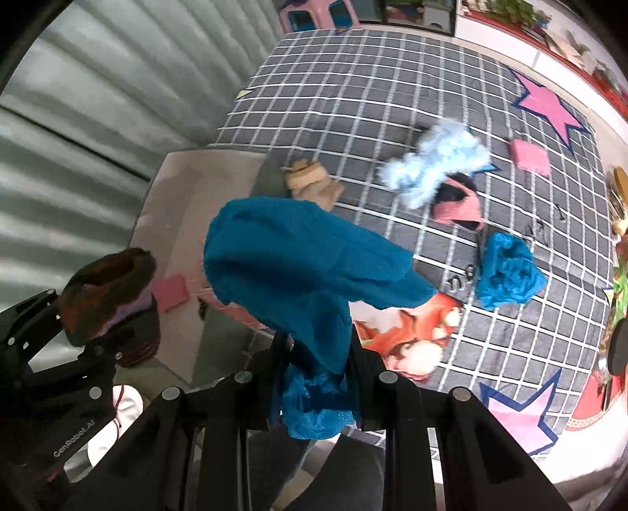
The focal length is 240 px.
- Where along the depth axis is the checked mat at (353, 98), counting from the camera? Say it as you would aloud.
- thirteen inches
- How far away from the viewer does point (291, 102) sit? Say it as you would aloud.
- fourteen inches
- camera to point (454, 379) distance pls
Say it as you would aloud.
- nine inches
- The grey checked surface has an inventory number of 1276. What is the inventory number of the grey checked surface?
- The inventory number of the grey checked surface is 1276.
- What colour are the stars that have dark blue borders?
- The stars with dark blue borders are pink.
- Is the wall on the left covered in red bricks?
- No, it is a grey corrugated surface.
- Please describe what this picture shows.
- A fisheye view shows black gripper jaws near a bunched teal cloth, above a grey checked surface scattered with crumpled fabric items and decorative stars.
